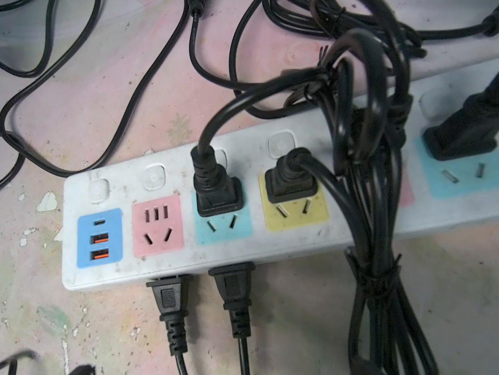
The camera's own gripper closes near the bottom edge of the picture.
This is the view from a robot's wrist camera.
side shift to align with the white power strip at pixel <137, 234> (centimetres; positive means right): -5.0
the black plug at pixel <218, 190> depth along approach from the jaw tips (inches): 2.7
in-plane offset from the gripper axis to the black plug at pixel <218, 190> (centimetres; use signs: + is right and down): [0.1, -3.9]
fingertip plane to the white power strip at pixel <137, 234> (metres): 0.085
